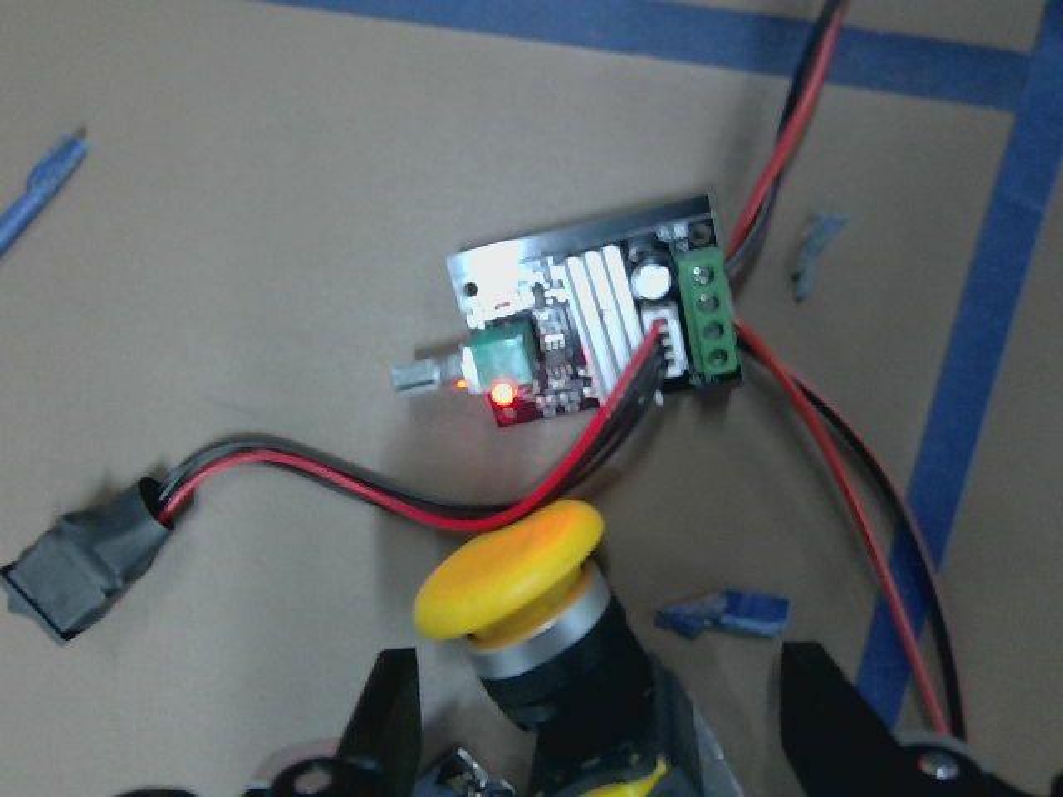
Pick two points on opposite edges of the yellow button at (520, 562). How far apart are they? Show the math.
Actual size ≈ 3.7 cm
Edges: (415, 619), (601, 519)
Size in pixels = sqrt((601 - 415)^2 + (619 - 519)^2) = 211 px
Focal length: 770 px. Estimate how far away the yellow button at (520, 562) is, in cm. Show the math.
Depth = focal length * actual size / size in pixels = 770 * 3.7 / 211 = 13.5 cm
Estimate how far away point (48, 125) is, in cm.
15.7
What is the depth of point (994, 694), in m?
0.155
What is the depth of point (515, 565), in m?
0.126
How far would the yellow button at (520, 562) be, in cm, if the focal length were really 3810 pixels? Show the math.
Depth = focal length * actual size / size in pixels = 3810 * 3.7 / 211 = 66.8 cm
